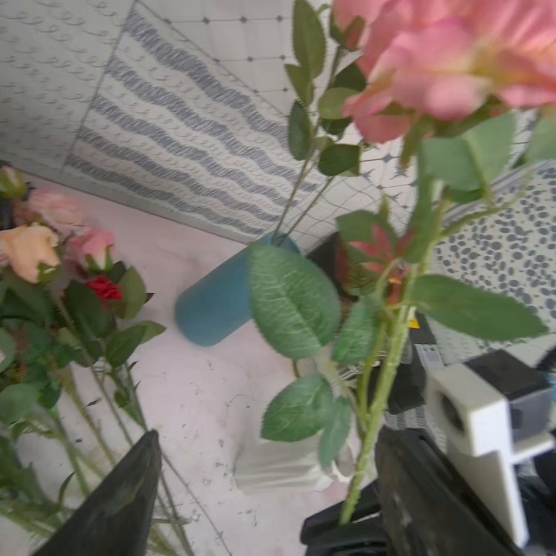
### Distance, please: fingertips to the teal cylindrical vase @ (215, 304). I need it in centimeters.
35.4 centimeters.

